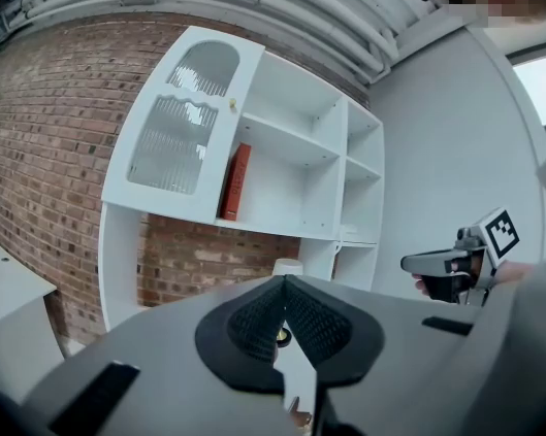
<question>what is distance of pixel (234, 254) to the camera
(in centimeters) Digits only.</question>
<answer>71</answer>
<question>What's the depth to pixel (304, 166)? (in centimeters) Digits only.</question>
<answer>71</answer>
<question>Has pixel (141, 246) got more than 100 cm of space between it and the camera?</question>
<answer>no</answer>
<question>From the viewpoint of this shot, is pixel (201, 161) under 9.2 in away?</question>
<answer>no</answer>
